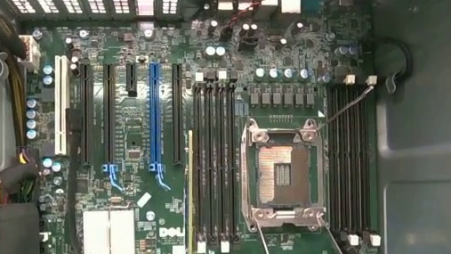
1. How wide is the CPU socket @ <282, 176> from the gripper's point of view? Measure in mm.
75 millimetres
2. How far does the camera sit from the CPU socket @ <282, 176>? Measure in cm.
32.0 centimetres
